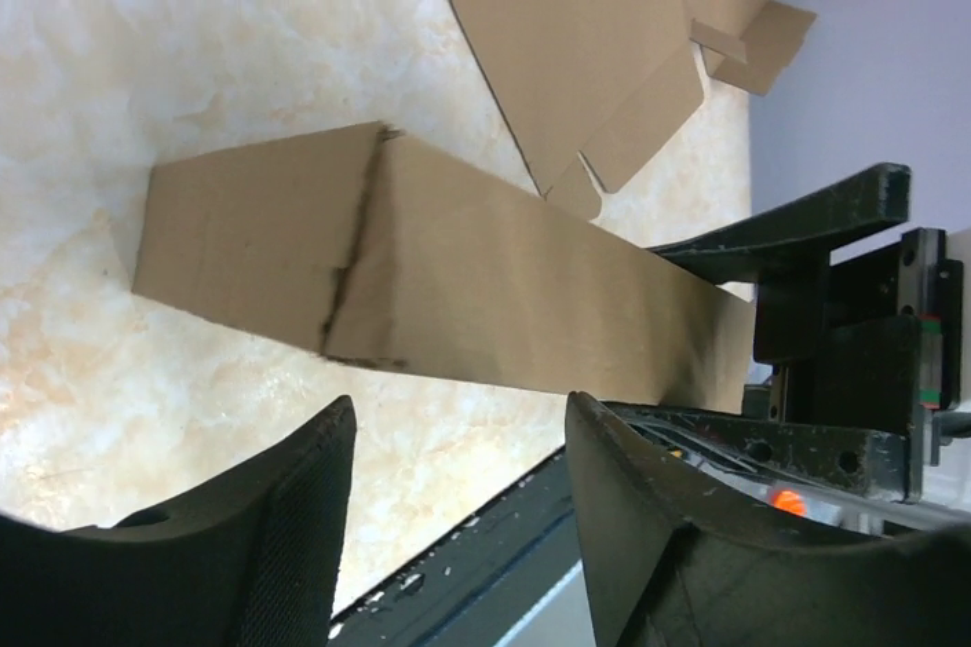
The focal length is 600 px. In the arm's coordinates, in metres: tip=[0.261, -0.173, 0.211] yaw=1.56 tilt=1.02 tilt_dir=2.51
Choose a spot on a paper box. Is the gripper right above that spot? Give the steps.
Paper box: pixel (335, 240)
Spot straight below the gripper: (185, 339)
Gap right in the image ≈ -0.018 m (as if seen from straight overhead; perspective puts the point's pixel right of the landing spot)
Gap up in the image ≈ 0.042 m
Image right, in the arm's axes = (cos(yaw), sin(yaw)) = (cos(1.56), sin(1.56)) = (0.011, 1.000)
Image up, in the arm's axes = (-sin(yaw), cos(yaw)) = (-1.000, 0.011)
Move = gap right × image right + gap up × image up = -0.018 × (0.011, 1.000) + 0.042 × (-1.000, 0.011) = (-0.042, -0.018) m
Target = tip + move = (0.261, -0.173) + (-0.042, -0.018) = (0.219, -0.191) m
Length of the move = √((-0.042)² + (-0.018)²) = 0.046 m
Lined up (within 0.02 m)? 0.046 ≥ 0.02, so no
